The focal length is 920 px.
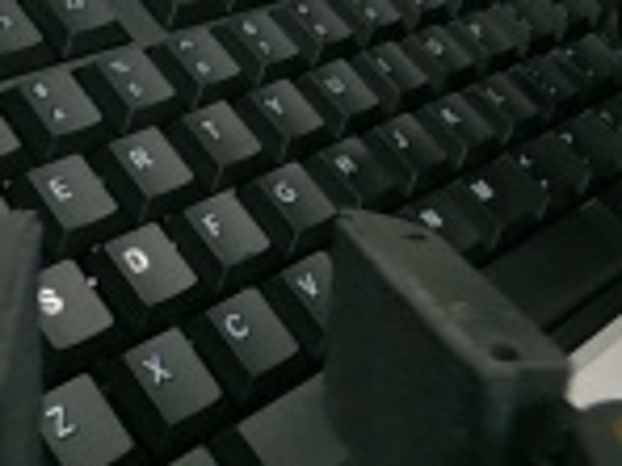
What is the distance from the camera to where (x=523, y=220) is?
21.5 cm

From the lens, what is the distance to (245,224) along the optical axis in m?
0.175

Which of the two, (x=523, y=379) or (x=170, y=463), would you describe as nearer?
(x=523, y=379)

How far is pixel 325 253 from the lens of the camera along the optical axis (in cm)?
18.1

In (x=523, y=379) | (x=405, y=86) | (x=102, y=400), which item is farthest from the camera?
(x=405, y=86)

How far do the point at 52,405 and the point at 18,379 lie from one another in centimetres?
6.2

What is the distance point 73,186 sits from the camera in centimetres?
16.1

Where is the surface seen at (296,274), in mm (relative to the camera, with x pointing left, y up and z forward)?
(3, -8, 174)

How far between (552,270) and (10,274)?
0.148 metres

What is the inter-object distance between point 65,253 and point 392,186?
75mm

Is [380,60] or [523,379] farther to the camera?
[380,60]

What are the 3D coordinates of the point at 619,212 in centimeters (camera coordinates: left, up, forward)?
(-7.0, 0.5, 23.1)

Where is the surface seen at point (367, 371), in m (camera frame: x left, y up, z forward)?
(-0.005, -0.014, 0.094)

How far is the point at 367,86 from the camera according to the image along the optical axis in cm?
22.0

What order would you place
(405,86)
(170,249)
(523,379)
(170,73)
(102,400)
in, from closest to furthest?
1. (523,379)
2. (102,400)
3. (170,249)
4. (170,73)
5. (405,86)

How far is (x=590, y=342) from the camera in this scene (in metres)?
0.223

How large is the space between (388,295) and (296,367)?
8.0 cm

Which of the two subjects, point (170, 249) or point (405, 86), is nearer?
point (170, 249)

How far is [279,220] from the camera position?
18.1 cm

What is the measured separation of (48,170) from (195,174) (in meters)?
0.033

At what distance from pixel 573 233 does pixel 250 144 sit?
7.9cm

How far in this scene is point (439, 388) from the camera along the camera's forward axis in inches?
3.13

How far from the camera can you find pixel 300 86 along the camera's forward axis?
210mm
